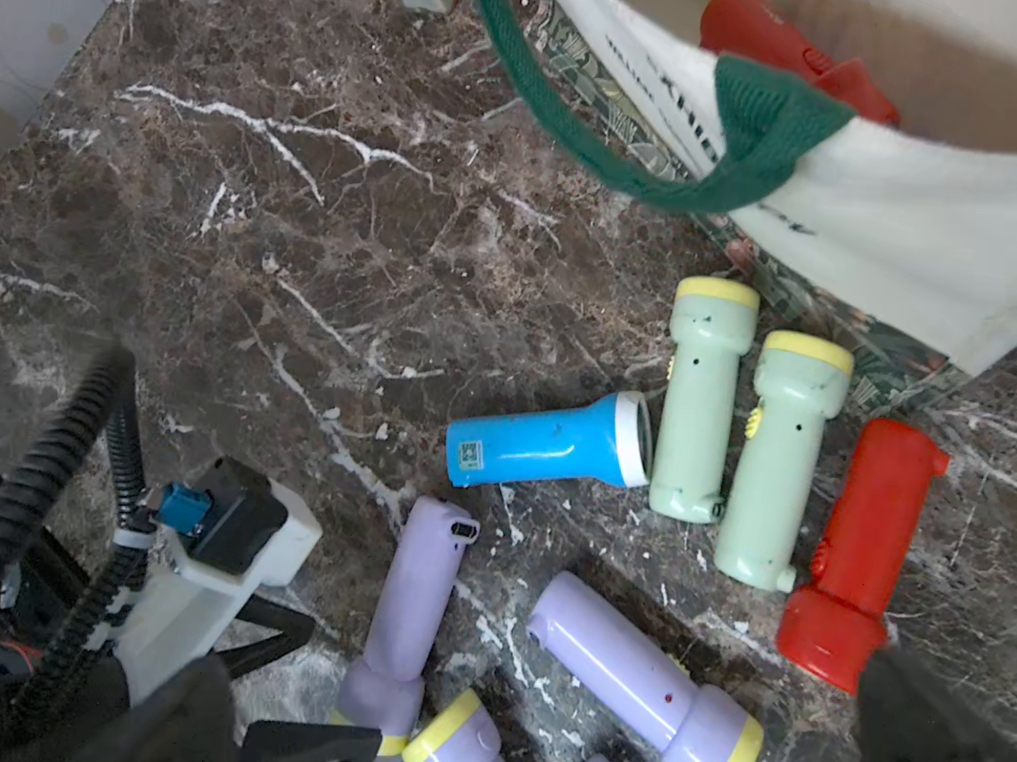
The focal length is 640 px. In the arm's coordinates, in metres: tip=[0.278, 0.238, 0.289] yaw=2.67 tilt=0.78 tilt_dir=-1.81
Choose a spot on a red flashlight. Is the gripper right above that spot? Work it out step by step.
Red flashlight: at (829, 635)
Going straight down, the gripper lands at: (661, 575)
Offset right in the picture: about 0.078 m
Offset up in the picture: about -0.021 m
Picture right, in the arm's axes = (cos(yaw), sin(yaw)) = (cos(2.67), sin(2.67)) = (-0.891, 0.454)
Picture up, in the arm's axes = (-sin(yaw), cos(yaw)) = (-0.454, -0.891)
Move = offset right * picture right + offset up * picture up = 0.078 * (-0.891, 0.454) + (-0.021) * (-0.454, -0.891) = (-0.060, 0.054) m
Target = tip + move = (0.278, 0.238) + (-0.060, 0.054) = (0.218, 0.292) m
Length of the move = sqrt((-0.060)^2 + 0.054^2) = 0.081 m
Lined up (within 0.02 m)? 0.081 >= 0.02, so no
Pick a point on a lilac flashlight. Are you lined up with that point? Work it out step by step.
Lilac flashlight: at (690, 719)
Going straight down, the gripper lands at: (661, 575)
Offset right in the picture: about 0.013 m
Offset up in the picture: about -0.058 m
Picture right, in the arm's axes = (cos(yaw), sin(yaw)) = (cos(2.67), sin(2.67)) = (-0.891, 0.454)
Picture up, in the arm's axes = (-sin(yaw), cos(yaw)) = (-0.454, -0.891)
Move = offset right * picture right + offset up * picture up = 0.013 * (-0.891, 0.454) + (-0.058) * (-0.454, -0.891) = (0.015, 0.058) m
Target = tip + move = (0.278, 0.238) + (0.015, 0.058) = (0.293, 0.296) m
Length of the move = sqrt(0.015^2 + 0.058^2) = 0.060 m
Lined up (within 0.02 m)? 0.060 >= 0.02, so no
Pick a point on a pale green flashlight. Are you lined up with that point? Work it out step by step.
Pale green flashlight: at (804, 365)
Going straight down, the gripper lands at: (661, 575)
Offset right in the picture: about 0.079 m
Offset up in the picture: about 0.096 m
Picture right, in the arm's axes = (cos(yaw), sin(yaw)) = (cos(2.67), sin(2.67)) = (-0.891, 0.454)
Picture up, in the arm's axes = (-sin(yaw), cos(yaw)) = (-0.454, -0.891)
Move = offset right * picture right + offset up * picture up = 0.079 * (-0.891, 0.454) + 0.096 * (-0.454, -0.891) = (-0.114, -0.050) m
Target = tip + move = (0.278, 0.238) + (-0.114, -0.050) = (0.164, 0.188) m
Length of the move = sqrt((-0.114)^2 + (-0.050)^2) = 0.124 m
Lined up (within 0.02 m)? 0.124 >= 0.02, so no
